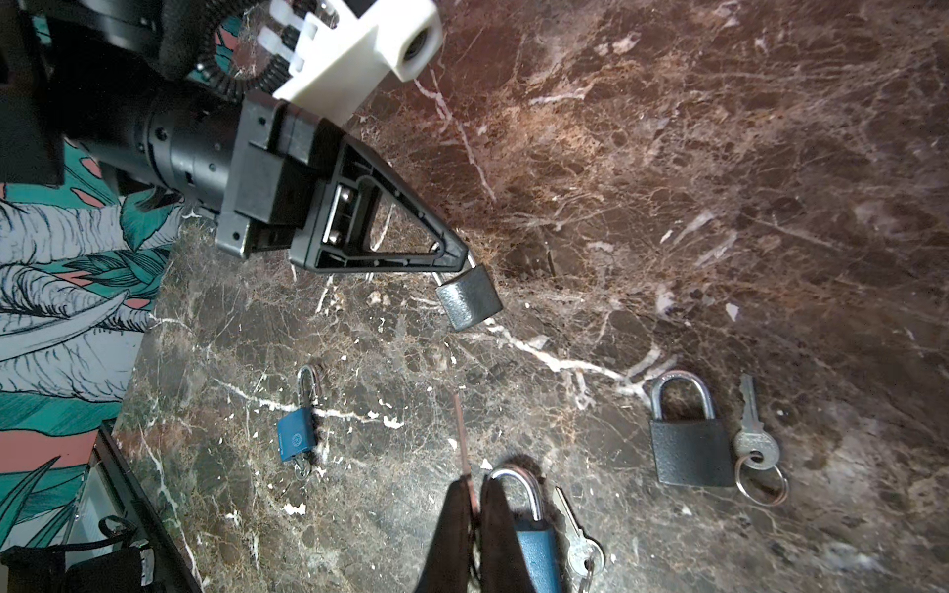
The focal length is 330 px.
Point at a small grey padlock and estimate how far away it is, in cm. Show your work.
Position in the image: (467, 299)
Edge pixels: (441, 302), (491, 279)
Size in pixels = √((491 − 441)² + (302 − 279)²) = 55 px
True size ≈ 3.1 cm
Depth = focal length × true size ÷ size in pixels = 330 × 3.1 ÷ 55 = 18.6 cm
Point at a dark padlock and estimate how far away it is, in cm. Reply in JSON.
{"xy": [691, 451], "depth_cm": 15.8}
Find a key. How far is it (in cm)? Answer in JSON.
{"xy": [462, 436], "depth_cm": 22.9}
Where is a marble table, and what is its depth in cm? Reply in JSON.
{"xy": [719, 153], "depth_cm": 18.4}
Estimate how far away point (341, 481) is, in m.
0.281
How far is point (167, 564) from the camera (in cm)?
38.0
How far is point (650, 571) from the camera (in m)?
0.168
